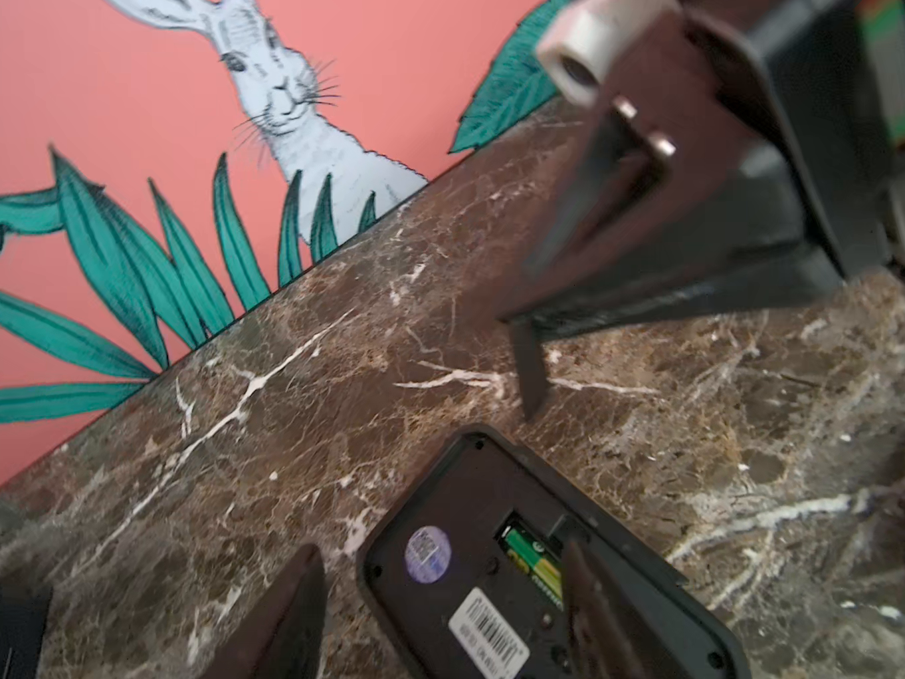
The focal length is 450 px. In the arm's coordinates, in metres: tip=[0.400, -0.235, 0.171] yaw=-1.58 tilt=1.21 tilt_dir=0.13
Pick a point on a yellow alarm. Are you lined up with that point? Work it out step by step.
Yellow alarm: pixel (508, 477)
Going straight down, the gripper lands at: (546, 640)
Offset right in the picture ≈ -0.008 m
Offset up in the picture ≈ 0.063 m
Picture right, in the arm's axes = (cos(yaw), sin(yaw)) = (cos(-1.58), sin(-1.58)) = (-0.009, -1.000)
Picture up, in the arm's axes = (-sin(yaw), cos(yaw)) = (1.000, -0.009)
Move = offset right * picture right + offset up * picture up = -0.008 * (-0.009, -1.000) + 0.063 * (1.000, -0.009) = (0.063, 0.007) m
Target = tip + move = (0.400, -0.235) + (0.063, 0.007) = (0.463, -0.228) m
Distance to move = sqrt(0.063^2 + 0.007^2) = 0.063 m
Lined up (within 0.02 m)? 0.063 >= 0.02, so no
